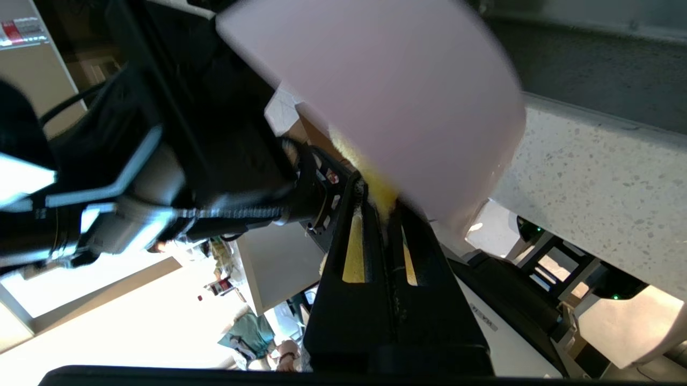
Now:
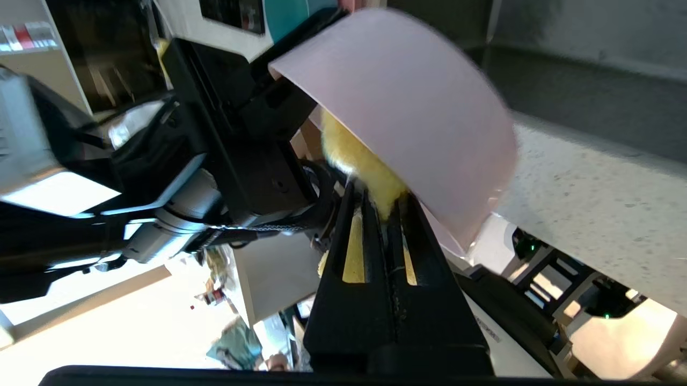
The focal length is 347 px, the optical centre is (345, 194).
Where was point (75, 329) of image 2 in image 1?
[92, 321]
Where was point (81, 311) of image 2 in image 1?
[96, 303]
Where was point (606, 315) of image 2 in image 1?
[615, 296]
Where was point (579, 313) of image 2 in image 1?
[587, 294]
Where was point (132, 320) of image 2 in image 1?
[145, 311]
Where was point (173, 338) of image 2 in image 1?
[186, 327]
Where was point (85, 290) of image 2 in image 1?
[99, 284]
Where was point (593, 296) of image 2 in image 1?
[602, 277]
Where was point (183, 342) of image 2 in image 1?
[196, 331]
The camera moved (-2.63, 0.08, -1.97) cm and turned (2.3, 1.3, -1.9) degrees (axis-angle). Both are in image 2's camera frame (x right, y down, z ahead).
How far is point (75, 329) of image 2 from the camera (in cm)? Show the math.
Match in image 1: (92, 321)
Lens distortion: small
Without the rotation = (92, 321) rotated by (-2.3, -1.3, 1.9) degrees = (71, 330)
Shift in x = 71 - 75 = -4 px, too small to triangulate
Estimated depth: about 302.5 cm
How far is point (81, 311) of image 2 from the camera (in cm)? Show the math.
Match in image 1: (96, 303)
Lens distortion: small
Without the rotation = (96, 303) rotated by (-2.3, -1.3, 1.9) degrees = (77, 312)
Shift in x = 77 - 81 = -4 px, too small to triangulate
Estimated depth: about 314.4 cm
